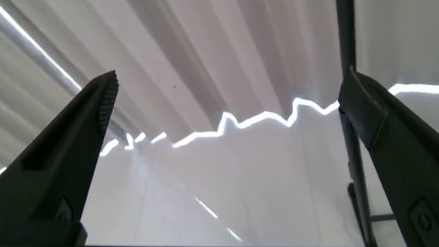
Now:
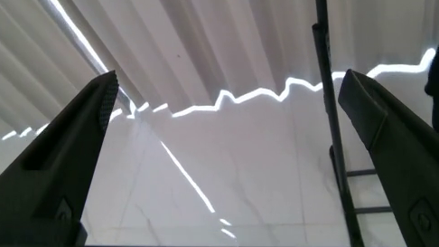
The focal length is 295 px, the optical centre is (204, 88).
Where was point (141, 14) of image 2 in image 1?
[128, 47]
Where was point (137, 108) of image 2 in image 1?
[134, 138]
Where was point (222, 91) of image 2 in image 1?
[225, 114]
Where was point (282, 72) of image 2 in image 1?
[287, 93]
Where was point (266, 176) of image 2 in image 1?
[279, 218]
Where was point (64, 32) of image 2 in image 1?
[45, 69]
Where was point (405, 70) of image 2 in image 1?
[425, 90]
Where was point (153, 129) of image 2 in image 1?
[153, 161]
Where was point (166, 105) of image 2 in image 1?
[165, 134]
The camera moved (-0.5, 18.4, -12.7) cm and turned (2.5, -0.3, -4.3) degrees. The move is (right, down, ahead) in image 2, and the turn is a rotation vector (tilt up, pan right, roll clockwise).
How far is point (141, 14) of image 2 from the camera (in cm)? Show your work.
Match in image 1: (128, 47)
Lens distortion: small
With the camera's turn undone = (128, 47) rotated by (-2.5, 0.3, 4.3) degrees = (133, 55)
Disparity in y = 55 - 14 = 41 px
Pixels from centre = 55 - 88 = -33 px
Depth = (focal length * move down - pixels from centre * move ahead) / disparity = (295 * 18.4 - (-33) * (-12.7)) / 41 = (5428 - 419.1) / 41 = 5008.9 / 41 = 122.2 cm
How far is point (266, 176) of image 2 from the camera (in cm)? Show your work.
Match in image 1: (279, 218)
Lens distortion: small
With the camera's turn undone = (279, 218) rotated by (-2.5, 0.3, 4.3) degrees = (272, 239)
Disparity in y = 239 - 176 = 63 px
Pixels from centre = 239 - 88 = 151 px
Depth = (focal length * move down - pixels from centre * move ahead) / disparity = (295 * 18.4 - 151 * (-12.7)) / 63 = (5428 - (-1917.7)) / 63 = 7345.7 / 63 = 116.6 cm
